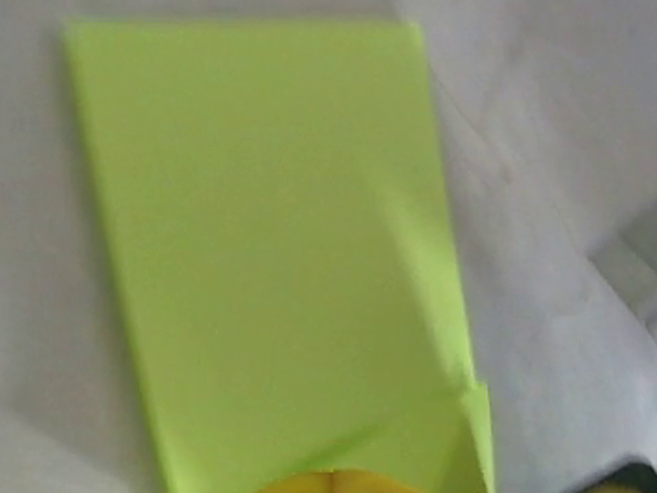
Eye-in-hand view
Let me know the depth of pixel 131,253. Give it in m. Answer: 0.14 m.
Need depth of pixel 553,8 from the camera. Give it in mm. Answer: 236 mm.
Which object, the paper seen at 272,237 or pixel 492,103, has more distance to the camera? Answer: Pixel 492,103.
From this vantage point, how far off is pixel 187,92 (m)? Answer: 0.15 m.
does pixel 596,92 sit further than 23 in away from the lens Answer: No.
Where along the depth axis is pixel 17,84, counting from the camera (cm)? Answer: 12 cm.
